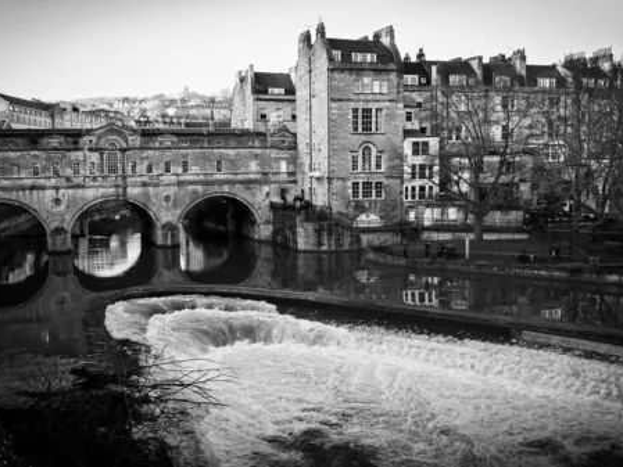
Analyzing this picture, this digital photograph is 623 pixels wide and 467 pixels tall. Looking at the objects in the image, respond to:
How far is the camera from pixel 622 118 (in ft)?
113

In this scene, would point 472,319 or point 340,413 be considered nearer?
point 340,413

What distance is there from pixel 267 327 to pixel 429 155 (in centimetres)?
2662

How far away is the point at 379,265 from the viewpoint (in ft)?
128

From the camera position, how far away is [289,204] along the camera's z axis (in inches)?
1999

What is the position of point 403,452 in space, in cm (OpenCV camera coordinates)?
(198, 475, 1486)

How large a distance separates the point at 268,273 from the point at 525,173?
20995 millimetres

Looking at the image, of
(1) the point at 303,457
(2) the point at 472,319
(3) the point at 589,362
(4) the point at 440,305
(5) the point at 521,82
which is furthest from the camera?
(5) the point at 521,82

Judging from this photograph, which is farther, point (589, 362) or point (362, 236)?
point (362, 236)

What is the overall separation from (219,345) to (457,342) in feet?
25.5

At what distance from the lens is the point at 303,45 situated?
50.4m

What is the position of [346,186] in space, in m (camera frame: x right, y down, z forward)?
(2.41, -3.28, 47.66)

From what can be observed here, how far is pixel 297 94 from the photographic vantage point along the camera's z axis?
175 ft

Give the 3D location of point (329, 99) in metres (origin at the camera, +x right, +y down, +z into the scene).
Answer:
(1.23, -9.16, 46.66)

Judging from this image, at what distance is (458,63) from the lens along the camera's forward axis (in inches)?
2212

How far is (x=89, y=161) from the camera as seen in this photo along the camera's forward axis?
152 ft

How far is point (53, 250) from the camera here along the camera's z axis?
44.9 m

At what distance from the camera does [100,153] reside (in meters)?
46.6

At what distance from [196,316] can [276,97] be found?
36450 millimetres

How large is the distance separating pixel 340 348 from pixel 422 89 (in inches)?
1365

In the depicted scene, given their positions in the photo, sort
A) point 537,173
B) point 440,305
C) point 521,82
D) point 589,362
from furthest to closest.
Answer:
point 521,82, point 537,173, point 440,305, point 589,362

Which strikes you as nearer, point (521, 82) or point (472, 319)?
point (472, 319)

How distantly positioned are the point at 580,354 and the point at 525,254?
1478 cm
